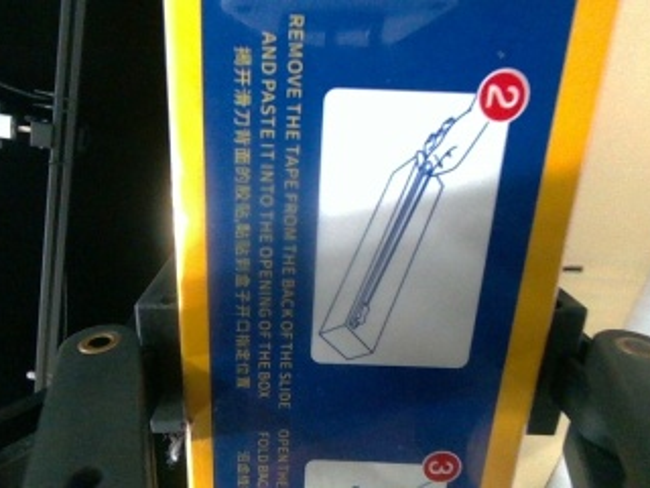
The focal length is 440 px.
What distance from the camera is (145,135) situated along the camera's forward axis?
34.12 inches

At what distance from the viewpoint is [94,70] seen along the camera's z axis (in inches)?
31.67

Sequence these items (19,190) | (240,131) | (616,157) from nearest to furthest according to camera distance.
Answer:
1. (240,131)
2. (616,157)
3. (19,190)

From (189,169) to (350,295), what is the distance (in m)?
0.030

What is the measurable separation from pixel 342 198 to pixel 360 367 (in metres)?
0.028

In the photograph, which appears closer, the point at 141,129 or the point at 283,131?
the point at 283,131

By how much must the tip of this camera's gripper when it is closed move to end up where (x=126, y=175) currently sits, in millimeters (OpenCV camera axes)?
(-402, -144, 754)

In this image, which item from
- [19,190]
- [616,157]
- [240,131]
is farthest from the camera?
[19,190]

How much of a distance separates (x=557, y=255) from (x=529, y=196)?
11 mm

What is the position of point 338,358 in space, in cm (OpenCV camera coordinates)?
(0.2, 1.9, 7.2)

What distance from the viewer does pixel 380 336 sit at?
7.0 centimetres

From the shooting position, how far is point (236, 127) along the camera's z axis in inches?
2.37

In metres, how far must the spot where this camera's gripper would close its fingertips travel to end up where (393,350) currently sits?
0.044

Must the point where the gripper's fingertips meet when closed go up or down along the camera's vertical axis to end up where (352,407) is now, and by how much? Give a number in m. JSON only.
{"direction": "down", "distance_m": 0.021}

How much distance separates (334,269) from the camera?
6.7cm

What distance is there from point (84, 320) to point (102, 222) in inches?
8.37

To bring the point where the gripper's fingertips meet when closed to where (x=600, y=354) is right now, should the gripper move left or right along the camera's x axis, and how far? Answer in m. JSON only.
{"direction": "right", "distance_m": 0.041}

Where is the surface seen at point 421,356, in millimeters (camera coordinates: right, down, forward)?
(15, 18, 72)

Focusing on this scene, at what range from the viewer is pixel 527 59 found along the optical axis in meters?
0.059

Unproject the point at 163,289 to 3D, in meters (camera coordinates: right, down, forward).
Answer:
(-0.030, 0.008, 0.079)

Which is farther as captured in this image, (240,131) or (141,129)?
(141,129)

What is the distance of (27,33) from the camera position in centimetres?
75.9

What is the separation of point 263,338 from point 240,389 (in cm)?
1.0

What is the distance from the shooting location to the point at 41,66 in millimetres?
778

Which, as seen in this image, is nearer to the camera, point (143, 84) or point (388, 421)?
point (388, 421)

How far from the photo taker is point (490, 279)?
0.225 ft
